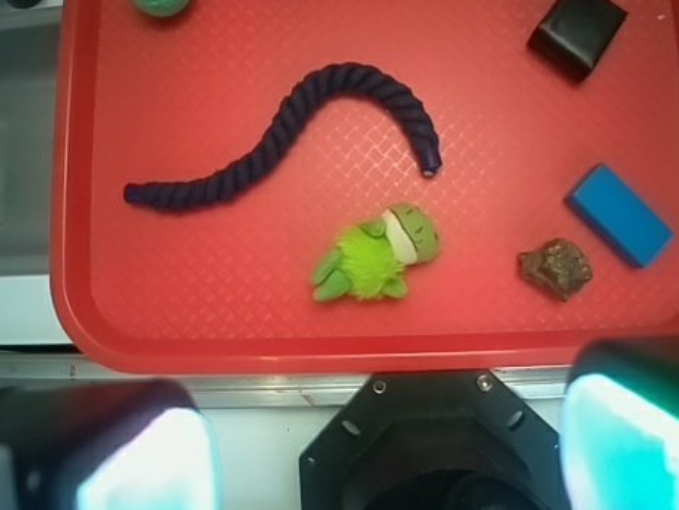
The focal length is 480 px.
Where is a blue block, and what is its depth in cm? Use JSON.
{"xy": [618, 215], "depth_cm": 27.3}
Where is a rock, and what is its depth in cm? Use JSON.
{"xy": [555, 266], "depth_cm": 25.7}
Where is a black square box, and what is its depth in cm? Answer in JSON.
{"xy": [577, 28], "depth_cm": 27.4}
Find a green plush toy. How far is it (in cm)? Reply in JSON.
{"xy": [374, 255], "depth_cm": 25.7}
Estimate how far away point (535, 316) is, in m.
0.284
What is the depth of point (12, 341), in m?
0.279
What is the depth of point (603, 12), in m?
0.275
